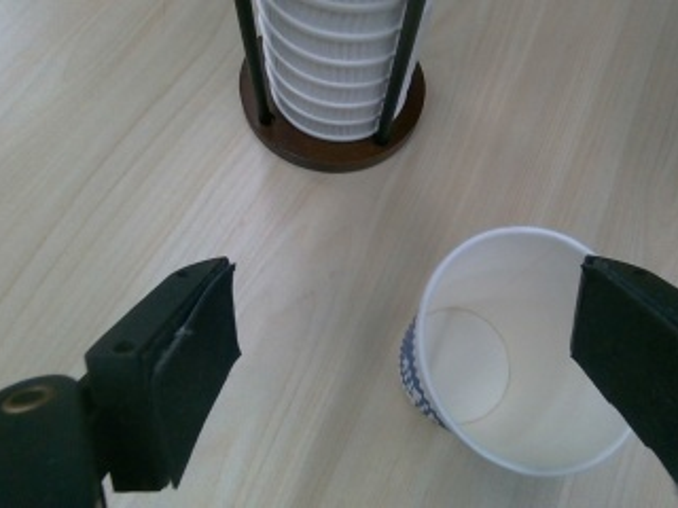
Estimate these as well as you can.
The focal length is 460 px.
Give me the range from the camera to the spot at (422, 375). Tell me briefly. Estimated at 0.143 meters.
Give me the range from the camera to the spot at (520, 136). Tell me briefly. Estimated at 0.278 meters.
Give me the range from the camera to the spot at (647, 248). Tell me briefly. Estimated at 0.260 meters.
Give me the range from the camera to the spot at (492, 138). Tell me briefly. Estimated at 0.276 meters.
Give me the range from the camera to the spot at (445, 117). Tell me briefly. Estimated at 0.279 meters.
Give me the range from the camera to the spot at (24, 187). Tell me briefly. Estimated at 0.246 meters.
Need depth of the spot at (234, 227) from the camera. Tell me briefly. Its depth is about 0.247 meters.
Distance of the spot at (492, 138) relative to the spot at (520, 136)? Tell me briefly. ~0.018 meters
